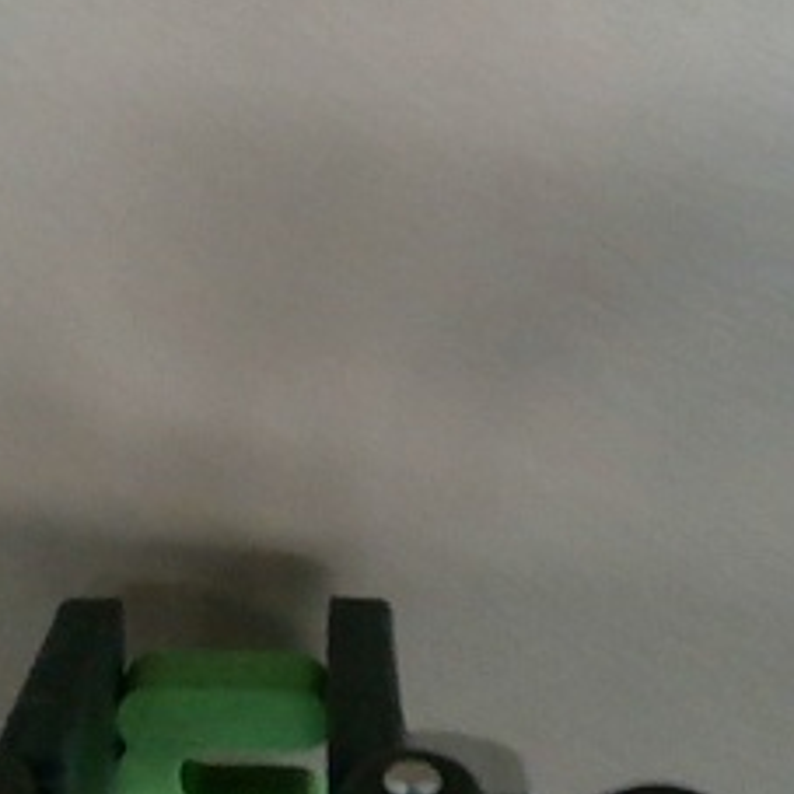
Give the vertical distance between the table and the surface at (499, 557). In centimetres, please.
0.0 centimeters

